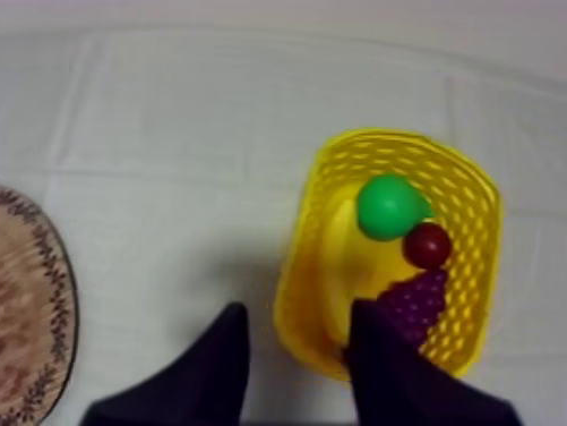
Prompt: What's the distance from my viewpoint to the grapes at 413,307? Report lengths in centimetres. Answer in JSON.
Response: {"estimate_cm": 40.4}

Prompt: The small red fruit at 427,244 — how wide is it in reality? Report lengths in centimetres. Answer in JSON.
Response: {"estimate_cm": 4.7}

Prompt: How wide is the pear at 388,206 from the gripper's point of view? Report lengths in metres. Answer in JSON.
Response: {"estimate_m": 0.067}

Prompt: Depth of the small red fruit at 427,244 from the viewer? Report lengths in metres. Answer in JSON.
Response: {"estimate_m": 0.413}

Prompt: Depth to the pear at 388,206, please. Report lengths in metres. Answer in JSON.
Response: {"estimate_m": 0.406}

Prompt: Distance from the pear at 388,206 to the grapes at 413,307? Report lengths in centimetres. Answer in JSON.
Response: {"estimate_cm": 9.8}

